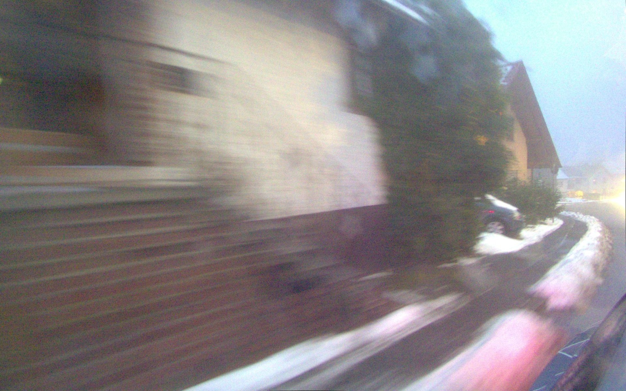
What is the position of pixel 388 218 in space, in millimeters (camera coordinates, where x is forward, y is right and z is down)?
(5388, 1331, 428)

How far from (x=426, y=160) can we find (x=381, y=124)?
932 mm

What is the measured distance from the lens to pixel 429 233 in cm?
586

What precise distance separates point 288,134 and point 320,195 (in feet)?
3.06

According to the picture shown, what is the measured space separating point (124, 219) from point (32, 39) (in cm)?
106

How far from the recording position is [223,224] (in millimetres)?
3557

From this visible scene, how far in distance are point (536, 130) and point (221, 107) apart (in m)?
20.1

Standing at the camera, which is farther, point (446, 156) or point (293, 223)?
point (446, 156)

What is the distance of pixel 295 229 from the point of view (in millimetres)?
4179

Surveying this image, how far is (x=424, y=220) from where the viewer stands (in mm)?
5558

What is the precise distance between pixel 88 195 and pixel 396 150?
14.4 feet

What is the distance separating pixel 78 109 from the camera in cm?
365

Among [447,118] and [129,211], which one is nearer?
[129,211]

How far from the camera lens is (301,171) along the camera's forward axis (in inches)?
172

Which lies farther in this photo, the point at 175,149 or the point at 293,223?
the point at 293,223

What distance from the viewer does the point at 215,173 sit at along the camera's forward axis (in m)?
3.62

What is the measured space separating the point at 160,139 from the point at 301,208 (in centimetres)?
191

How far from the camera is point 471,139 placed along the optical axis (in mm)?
5580

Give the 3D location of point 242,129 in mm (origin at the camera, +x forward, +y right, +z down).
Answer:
(3825, -784, -709)

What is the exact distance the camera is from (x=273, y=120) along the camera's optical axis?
410cm

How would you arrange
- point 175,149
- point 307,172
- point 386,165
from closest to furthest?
point 175,149 → point 307,172 → point 386,165

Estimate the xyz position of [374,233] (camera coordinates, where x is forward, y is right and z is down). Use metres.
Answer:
(5.22, 1.06, 0.64)

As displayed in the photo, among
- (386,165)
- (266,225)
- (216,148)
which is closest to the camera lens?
(216,148)
